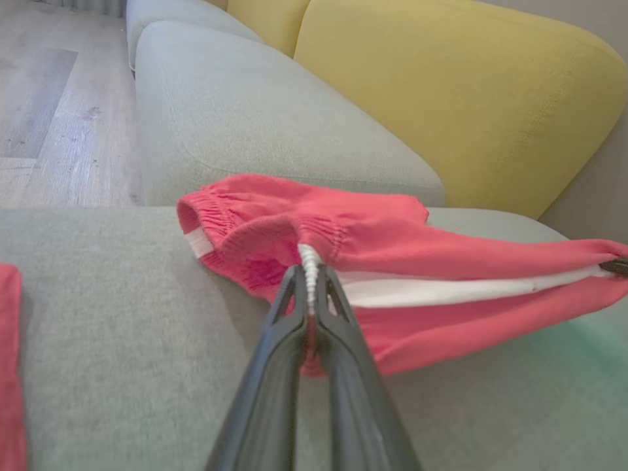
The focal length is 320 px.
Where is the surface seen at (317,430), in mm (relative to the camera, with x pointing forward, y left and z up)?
(150, -2, -94)

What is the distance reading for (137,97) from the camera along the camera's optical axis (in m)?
0.837

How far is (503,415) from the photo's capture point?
189mm

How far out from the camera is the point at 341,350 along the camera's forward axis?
7.2cm

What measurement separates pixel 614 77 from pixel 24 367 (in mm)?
924

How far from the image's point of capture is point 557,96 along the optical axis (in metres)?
0.583

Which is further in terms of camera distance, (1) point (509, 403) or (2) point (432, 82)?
(2) point (432, 82)

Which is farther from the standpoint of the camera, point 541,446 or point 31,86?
point 31,86

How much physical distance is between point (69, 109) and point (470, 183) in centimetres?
134.2

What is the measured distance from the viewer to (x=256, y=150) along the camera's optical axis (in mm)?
483

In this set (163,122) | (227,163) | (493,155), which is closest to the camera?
(227,163)

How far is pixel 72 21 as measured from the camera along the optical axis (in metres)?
2.105

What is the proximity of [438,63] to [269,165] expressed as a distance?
1.811 feet

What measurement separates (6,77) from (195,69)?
1096 mm

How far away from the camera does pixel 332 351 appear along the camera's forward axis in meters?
0.073

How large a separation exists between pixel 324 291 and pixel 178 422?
10.4cm

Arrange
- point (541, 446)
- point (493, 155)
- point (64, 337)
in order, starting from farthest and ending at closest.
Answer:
point (493, 155)
point (541, 446)
point (64, 337)

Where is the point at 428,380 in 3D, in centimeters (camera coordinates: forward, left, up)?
(19.4, -7.1, -9.0)

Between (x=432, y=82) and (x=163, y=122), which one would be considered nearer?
(x=163, y=122)

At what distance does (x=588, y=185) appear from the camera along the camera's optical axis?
0.757 m

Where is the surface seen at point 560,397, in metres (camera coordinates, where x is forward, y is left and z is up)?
(0.216, -0.174, -0.114)

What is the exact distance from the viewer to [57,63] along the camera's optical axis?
4.781 feet

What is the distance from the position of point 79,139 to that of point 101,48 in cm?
119.4
